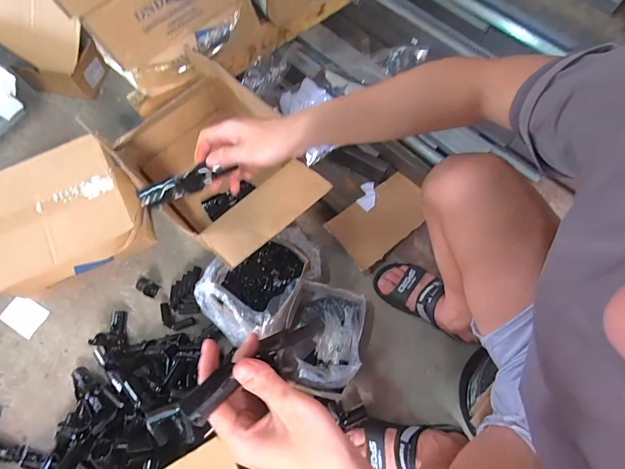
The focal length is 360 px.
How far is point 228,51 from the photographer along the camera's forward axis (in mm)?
871

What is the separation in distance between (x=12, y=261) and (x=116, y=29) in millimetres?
518

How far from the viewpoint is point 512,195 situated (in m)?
0.436

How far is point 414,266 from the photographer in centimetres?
82.5

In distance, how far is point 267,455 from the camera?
26.9cm

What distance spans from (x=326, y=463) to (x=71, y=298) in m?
0.838

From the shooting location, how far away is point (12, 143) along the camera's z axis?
38.55 inches

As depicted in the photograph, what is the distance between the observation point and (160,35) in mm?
696

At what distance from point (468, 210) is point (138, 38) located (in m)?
0.675

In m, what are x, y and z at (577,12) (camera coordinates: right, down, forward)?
(0.844, -0.707, 1.138)

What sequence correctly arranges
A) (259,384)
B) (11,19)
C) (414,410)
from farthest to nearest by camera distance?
(11,19), (414,410), (259,384)

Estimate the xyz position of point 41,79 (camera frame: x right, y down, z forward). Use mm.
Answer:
(-759, -435, 1001)

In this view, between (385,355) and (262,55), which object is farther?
(262,55)

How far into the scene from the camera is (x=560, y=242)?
1.023ft

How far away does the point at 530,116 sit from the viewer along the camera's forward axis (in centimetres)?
35.3

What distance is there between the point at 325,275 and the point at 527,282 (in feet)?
1.482

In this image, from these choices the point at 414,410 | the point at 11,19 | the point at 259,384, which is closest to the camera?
the point at 259,384

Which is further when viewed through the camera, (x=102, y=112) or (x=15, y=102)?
(x=102, y=112)

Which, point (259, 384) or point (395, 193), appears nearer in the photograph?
point (259, 384)

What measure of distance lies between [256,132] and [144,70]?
1.642ft

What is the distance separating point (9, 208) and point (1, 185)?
0.056 metres

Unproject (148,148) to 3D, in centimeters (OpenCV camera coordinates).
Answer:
(-41.7, -21.8, 90.8)

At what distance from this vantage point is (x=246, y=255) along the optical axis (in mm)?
664
